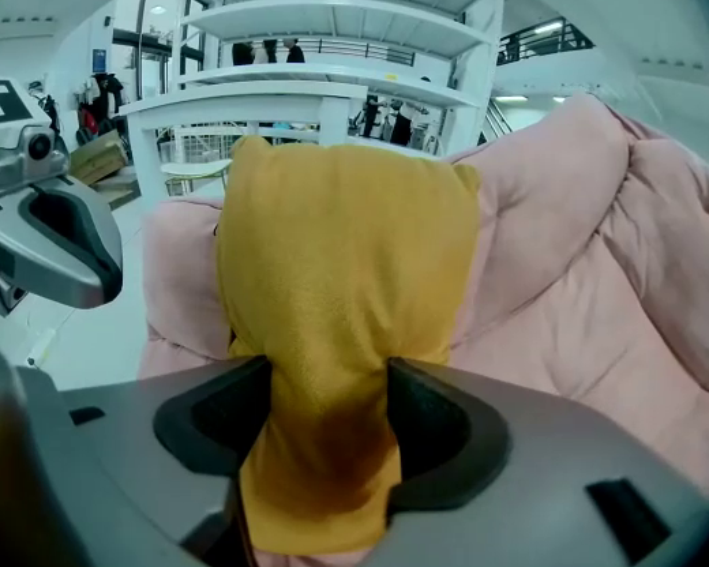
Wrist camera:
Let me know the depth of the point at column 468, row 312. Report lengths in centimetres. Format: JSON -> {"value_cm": 23.2}
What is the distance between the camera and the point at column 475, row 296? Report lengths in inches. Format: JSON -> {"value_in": 8.9}
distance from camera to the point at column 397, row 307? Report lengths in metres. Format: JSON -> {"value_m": 0.100}
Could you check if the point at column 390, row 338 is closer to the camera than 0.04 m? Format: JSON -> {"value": false}
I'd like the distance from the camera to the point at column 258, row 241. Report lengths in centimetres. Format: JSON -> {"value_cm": 9.0}
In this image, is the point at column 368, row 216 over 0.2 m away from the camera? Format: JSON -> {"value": false}
